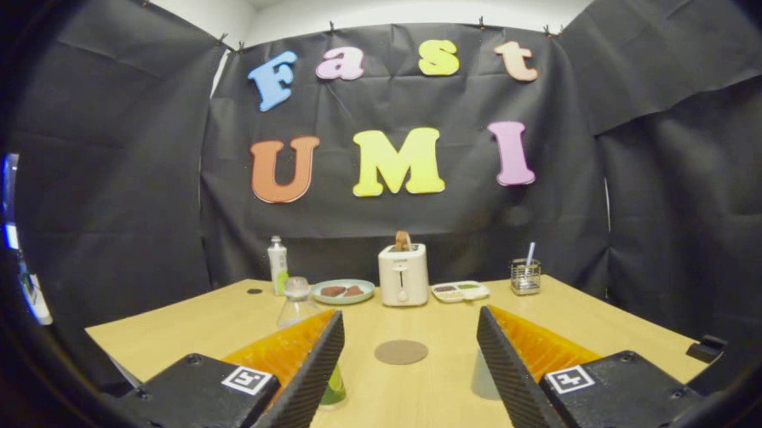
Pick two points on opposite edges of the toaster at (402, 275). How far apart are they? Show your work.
True size ≈ 12.7 cm
Opposite edges: (379, 277), (426, 273)
Apparent size = √((426 − 379)² + (277 − 273)²) = 47 px
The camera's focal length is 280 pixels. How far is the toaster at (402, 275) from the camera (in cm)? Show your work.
Distance from the camera = focal length × true size ÷ apparent size = 280 × 12.7 ÷ 47 = 75.7 cm
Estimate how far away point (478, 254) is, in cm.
96.9
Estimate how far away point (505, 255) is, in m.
0.966
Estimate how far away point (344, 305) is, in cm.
70.3
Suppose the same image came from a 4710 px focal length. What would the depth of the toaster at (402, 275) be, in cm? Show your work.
Distance from the camera = focal length × true size ÷ apparent size = 4710 × 12.7 ÷ 47 = 1272.7 cm
